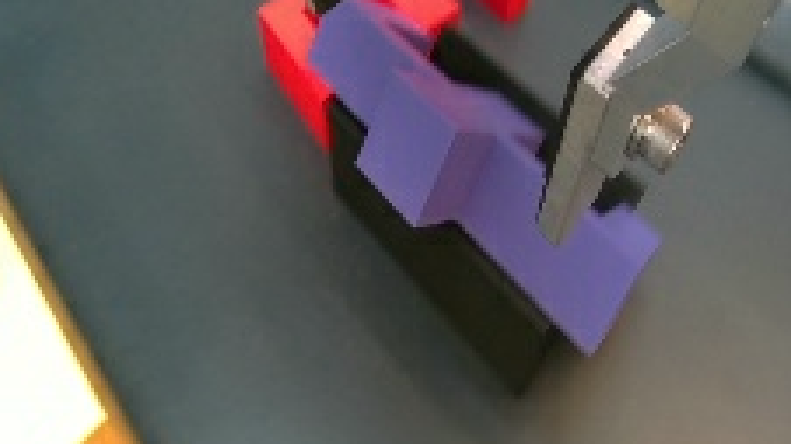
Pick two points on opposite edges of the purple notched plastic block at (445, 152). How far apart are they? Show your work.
True size: about 15.2 cm
Endpoints: (317, 49), (624, 297)
Size in the image = sqrt((624 - 317)^2 + (297 - 49)^2) = 395 px
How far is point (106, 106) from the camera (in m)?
0.309
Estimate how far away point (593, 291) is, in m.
0.193
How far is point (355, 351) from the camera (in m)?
0.246
